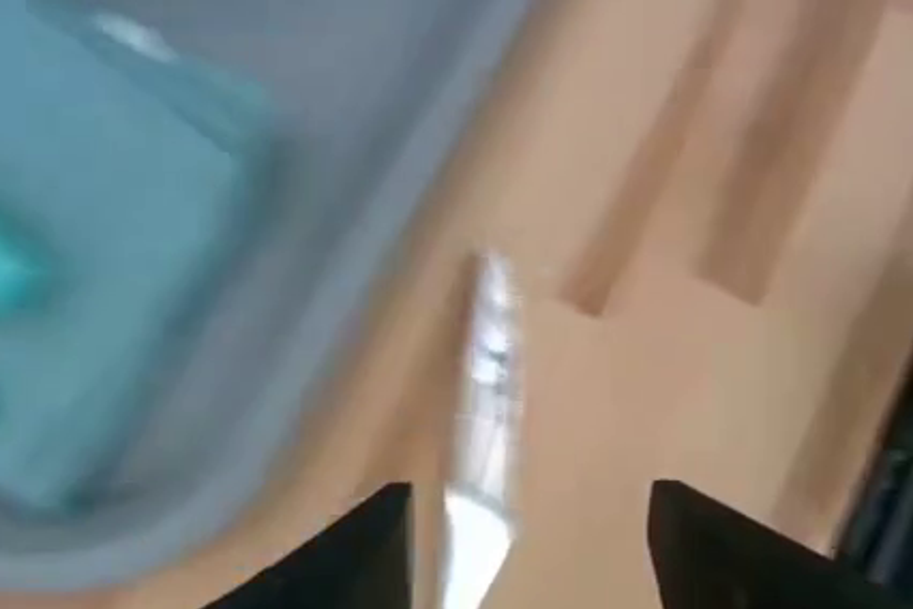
Please tell me the depth of the knife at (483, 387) as seen from the camera. Roughly is fine. Answer: Depth: 20 cm.
